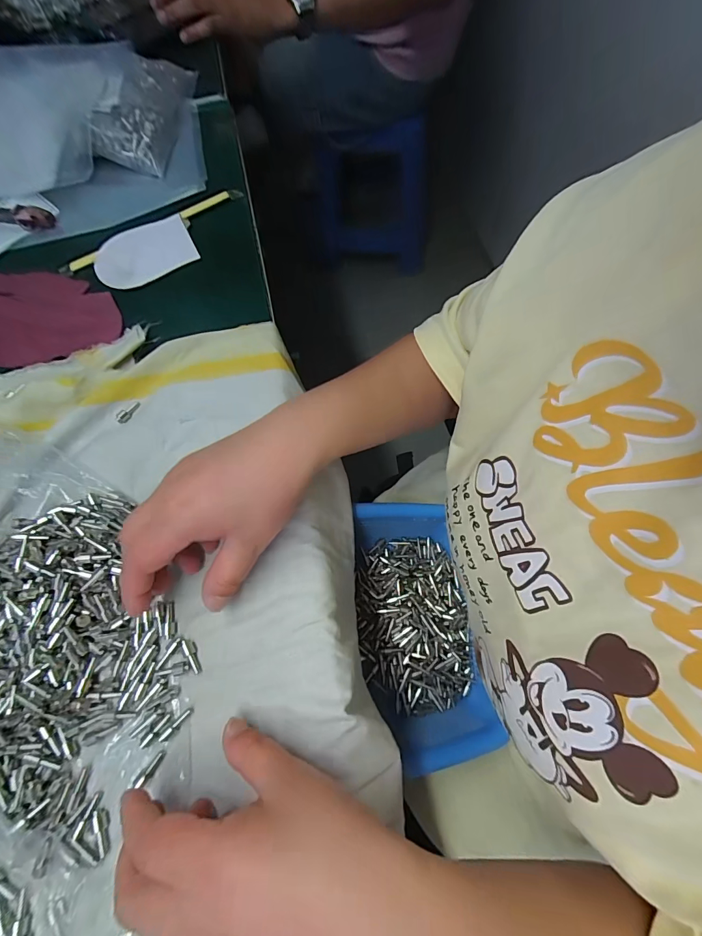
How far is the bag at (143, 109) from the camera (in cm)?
46.4
